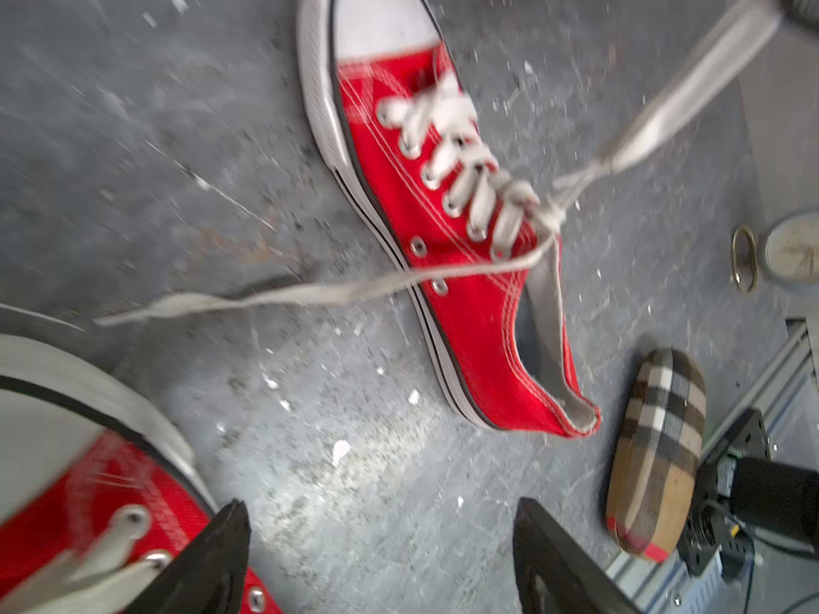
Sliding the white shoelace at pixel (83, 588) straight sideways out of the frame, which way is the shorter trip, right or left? left
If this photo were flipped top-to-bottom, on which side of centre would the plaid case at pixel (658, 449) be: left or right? right
